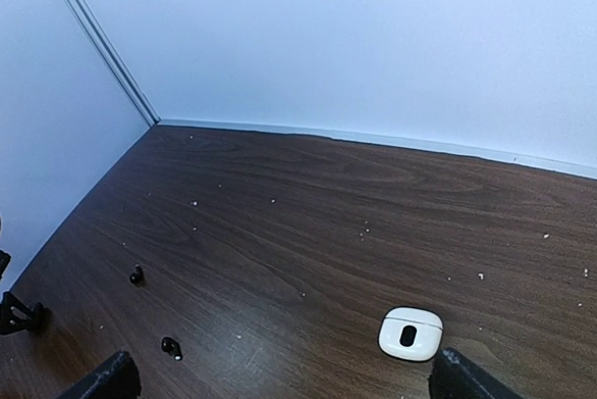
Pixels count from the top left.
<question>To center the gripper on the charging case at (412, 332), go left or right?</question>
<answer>Right</answer>
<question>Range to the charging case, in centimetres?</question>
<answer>Around 25.9 centimeters</answer>
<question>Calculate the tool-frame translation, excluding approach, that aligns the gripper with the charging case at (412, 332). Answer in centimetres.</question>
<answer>Right by 10.8 centimeters, down by 12.4 centimeters</answer>
